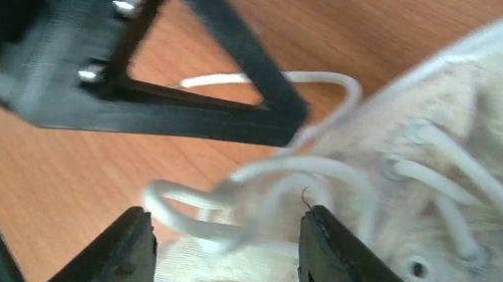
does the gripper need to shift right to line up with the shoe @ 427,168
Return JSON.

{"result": true}

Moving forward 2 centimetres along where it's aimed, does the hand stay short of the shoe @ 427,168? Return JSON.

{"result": true}

